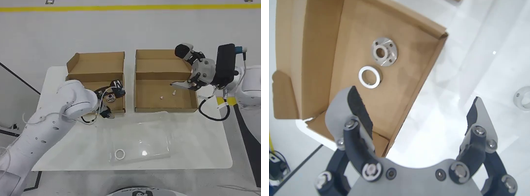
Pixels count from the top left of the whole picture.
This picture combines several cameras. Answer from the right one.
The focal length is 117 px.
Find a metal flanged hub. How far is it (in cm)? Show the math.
Position in the image: (384, 51)
Edges: (384, 37), (385, 66)
Size in the image = √((385 − 384)² + (66 − 37)²) = 29 px
Real size ≈ 5.5 cm
Distance from the camera = focal length × real size ÷ size in the image = 117 × 5.5 ÷ 29 = 22.2 cm
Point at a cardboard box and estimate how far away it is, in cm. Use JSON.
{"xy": [400, 42], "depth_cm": 22.5}
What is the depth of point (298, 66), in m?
0.228
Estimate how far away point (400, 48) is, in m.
0.229
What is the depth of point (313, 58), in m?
0.223
